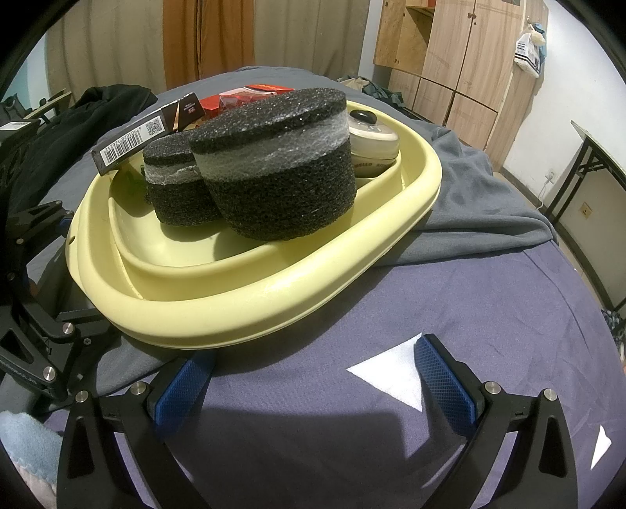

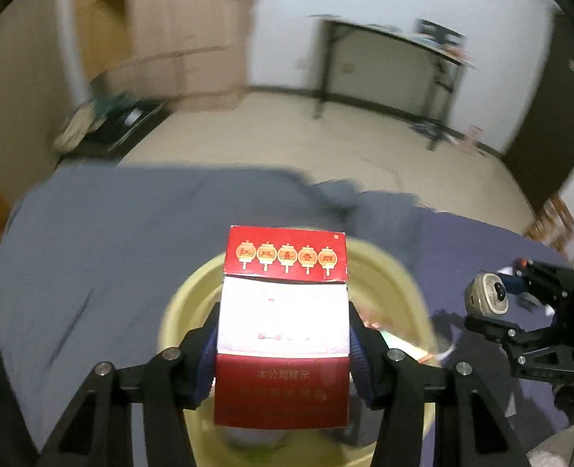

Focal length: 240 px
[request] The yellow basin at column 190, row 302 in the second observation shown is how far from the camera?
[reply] ~22.6 cm.
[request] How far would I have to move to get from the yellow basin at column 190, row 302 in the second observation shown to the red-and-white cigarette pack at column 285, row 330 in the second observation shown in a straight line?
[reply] ~16.9 cm.
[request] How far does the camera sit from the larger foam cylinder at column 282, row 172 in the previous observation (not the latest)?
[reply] ~7.8 cm.
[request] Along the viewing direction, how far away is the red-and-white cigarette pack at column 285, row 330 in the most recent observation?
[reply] ~9.2 cm.
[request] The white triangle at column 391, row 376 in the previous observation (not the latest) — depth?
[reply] ~11.1 cm.
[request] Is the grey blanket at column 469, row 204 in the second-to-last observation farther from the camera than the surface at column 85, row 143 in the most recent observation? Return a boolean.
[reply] False
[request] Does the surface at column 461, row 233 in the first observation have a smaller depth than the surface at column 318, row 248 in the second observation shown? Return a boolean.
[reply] False
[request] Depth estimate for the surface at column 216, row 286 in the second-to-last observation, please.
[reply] ~9.2 cm.
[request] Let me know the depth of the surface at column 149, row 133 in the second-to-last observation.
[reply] ~12.9 cm.
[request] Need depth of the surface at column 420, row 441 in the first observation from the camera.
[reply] ~9.0 cm.
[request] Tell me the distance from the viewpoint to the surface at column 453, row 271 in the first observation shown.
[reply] ~15.1 cm.
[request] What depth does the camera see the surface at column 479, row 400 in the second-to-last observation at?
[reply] ~6.2 cm.
